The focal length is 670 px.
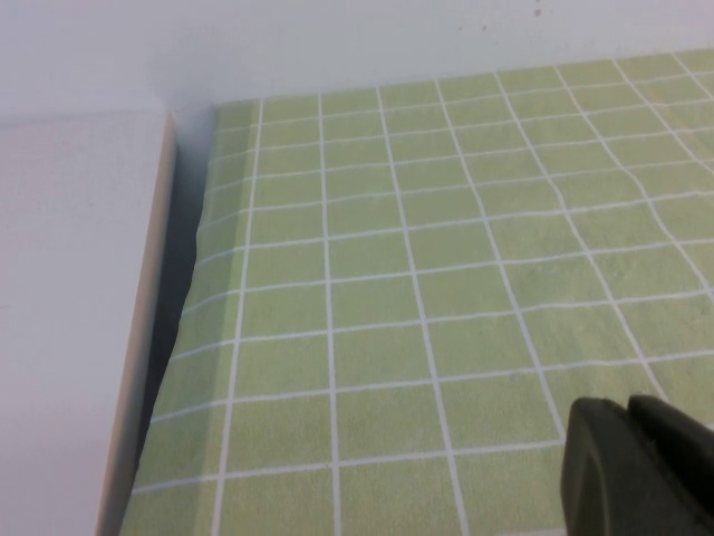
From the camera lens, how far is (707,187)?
1.420 ft

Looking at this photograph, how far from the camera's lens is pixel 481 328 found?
0.351m

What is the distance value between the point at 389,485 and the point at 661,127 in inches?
14.06

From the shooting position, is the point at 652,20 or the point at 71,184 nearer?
the point at 71,184

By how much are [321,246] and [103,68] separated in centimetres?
27.6

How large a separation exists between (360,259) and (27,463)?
0.673 feet

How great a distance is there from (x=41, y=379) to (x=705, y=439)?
0.333m

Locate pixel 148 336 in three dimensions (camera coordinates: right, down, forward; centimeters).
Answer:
(-11.7, 3.4, 38.7)

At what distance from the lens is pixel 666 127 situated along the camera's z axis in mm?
496

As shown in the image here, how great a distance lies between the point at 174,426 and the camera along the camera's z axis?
0.319 m

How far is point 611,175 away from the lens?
0.453 meters

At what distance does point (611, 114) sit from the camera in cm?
52.0

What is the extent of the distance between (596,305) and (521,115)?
0.224 metres

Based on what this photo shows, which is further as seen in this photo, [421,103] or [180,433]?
[421,103]

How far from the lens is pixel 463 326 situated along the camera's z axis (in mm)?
354

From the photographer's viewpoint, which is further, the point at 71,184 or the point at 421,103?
the point at 421,103

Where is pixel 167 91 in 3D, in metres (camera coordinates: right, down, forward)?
(-0.157, -0.158, 0.577)

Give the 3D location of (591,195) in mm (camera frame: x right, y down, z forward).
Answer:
(154, -52, 438)

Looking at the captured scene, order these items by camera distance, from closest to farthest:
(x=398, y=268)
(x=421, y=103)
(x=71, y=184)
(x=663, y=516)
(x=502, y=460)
(x=663, y=516) < (x=502, y=460) < (x=398, y=268) < (x=71, y=184) < (x=421, y=103)

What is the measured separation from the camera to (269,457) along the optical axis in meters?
0.301

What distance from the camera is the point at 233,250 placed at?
42.6 centimetres

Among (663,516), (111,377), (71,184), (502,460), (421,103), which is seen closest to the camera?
(663,516)
